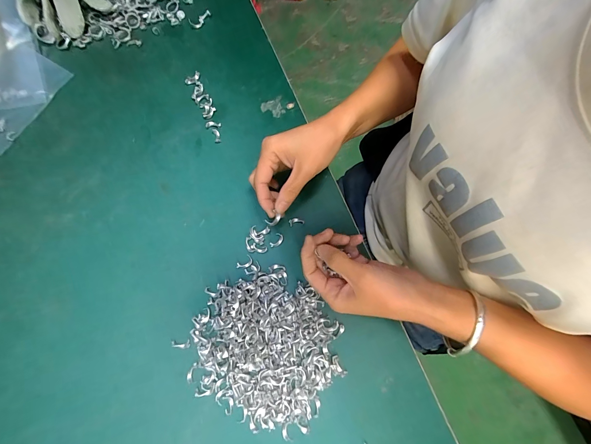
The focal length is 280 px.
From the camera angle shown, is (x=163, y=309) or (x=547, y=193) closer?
(x=547, y=193)

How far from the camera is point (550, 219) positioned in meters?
0.170

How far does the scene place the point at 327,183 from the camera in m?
0.356

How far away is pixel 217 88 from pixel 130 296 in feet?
0.986

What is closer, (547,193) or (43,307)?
(547,193)

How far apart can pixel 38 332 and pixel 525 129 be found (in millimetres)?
487

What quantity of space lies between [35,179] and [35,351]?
8.41 inches

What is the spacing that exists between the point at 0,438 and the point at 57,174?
0.966ft

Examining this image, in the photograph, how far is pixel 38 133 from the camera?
38.5cm

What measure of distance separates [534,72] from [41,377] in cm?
50.5

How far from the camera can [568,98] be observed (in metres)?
0.159

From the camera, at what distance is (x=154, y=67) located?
0.413 m

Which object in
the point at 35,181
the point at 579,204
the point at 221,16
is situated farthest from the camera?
the point at 221,16

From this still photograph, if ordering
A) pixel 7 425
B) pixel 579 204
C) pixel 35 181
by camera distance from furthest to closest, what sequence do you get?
pixel 35 181
pixel 7 425
pixel 579 204

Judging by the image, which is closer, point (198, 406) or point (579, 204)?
point (579, 204)

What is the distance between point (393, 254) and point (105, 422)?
0.400 m

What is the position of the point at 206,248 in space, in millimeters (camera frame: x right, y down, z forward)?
(-110, 33, 341)

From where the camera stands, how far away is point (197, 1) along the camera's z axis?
0.438m

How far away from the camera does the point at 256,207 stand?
0.351 m

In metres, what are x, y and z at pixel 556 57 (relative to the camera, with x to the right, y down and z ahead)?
(0.150, -0.094, 0.161)

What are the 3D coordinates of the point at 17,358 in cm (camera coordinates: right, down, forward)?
(-30.2, 14.9, 30.2)

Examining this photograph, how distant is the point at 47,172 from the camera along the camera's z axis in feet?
1.200

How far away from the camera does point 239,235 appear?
0.343m
